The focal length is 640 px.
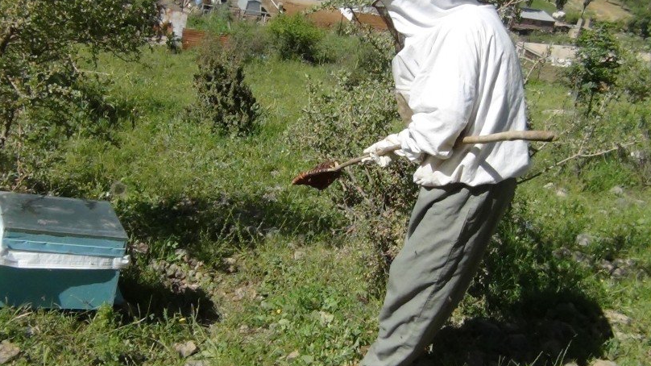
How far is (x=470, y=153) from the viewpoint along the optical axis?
8.28ft

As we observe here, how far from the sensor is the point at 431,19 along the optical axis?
2.57 meters

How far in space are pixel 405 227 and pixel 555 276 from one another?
50.0 inches

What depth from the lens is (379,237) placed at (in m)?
3.64

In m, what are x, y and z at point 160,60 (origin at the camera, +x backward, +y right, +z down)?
(-11.48, -2.96, -2.21)

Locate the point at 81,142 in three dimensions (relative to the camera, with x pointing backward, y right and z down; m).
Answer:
(-5.55, -2.12, -0.35)

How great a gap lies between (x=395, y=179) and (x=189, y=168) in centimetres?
239

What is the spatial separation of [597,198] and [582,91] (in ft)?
7.48

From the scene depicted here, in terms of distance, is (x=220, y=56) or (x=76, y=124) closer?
(x=76, y=124)

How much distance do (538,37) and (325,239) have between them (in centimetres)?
1567

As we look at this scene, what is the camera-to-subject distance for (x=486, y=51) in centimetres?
245

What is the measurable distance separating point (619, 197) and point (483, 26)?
4692 millimetres

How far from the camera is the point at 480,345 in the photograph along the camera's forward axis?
3.53 meters

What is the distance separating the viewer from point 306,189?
17.2 ft

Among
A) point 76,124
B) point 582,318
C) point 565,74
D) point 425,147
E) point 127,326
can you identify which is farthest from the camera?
point 565,74

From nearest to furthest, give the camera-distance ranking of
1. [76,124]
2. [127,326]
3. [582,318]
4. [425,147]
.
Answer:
[425,147] < [127,326] < [582,318] < [76,124]

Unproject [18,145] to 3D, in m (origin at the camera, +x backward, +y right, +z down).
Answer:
(-3.59, -1.73, -0.21)

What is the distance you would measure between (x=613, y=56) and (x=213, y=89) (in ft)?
16.6

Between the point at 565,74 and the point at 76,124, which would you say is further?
the point at 565,74

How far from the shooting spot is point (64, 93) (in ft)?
11.4

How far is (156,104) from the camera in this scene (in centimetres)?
756

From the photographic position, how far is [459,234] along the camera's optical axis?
2638 mm

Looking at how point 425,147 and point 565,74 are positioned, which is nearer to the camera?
point 425,147
